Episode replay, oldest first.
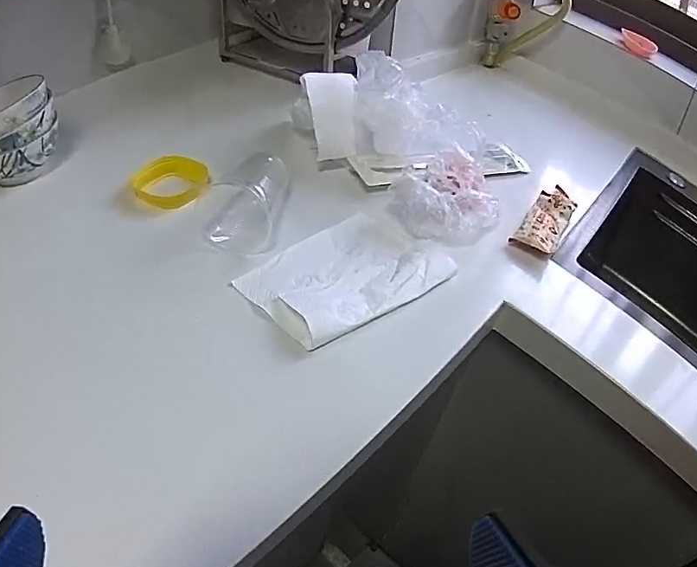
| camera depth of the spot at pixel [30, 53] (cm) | 54.5 |
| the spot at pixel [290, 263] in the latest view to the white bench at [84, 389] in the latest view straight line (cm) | 20.2 |
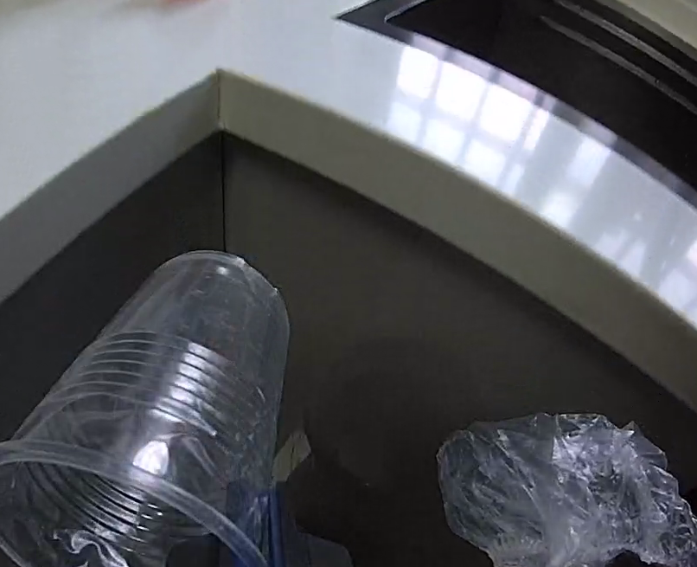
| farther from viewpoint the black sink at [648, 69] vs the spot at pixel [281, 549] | black sink at [648, 69] |
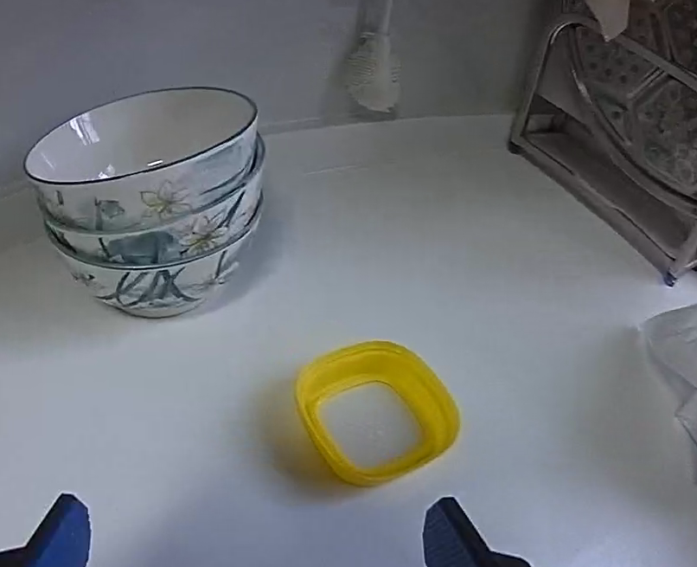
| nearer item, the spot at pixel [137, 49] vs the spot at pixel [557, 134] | spot at pixel [137, 49] |
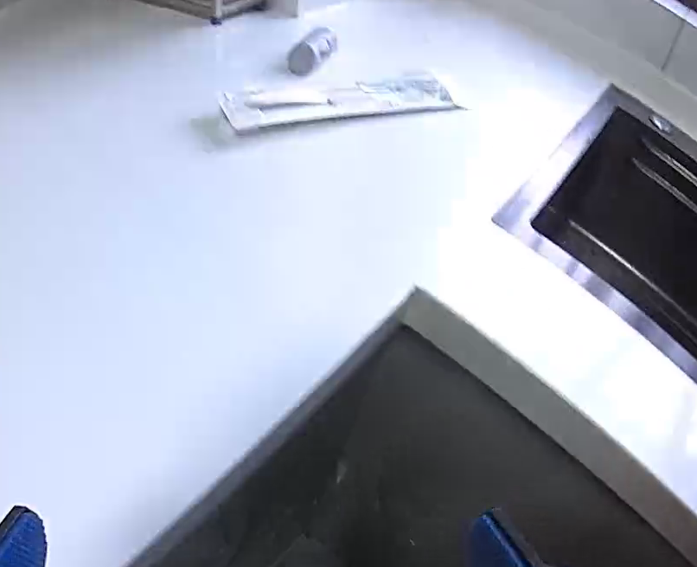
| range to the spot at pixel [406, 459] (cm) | 48.5 |
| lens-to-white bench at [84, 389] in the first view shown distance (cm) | 33.9 |
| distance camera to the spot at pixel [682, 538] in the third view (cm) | 23.1 |
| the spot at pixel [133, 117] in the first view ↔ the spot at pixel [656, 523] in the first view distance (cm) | 78.4 |
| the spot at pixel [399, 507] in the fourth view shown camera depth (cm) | 56.1 |
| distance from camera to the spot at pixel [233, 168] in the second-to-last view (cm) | 22.7 |
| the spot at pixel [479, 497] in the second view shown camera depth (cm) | 16.8 |
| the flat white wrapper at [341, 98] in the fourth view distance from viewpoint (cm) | 44.9 |
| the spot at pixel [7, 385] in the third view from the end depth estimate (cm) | 20.6 |
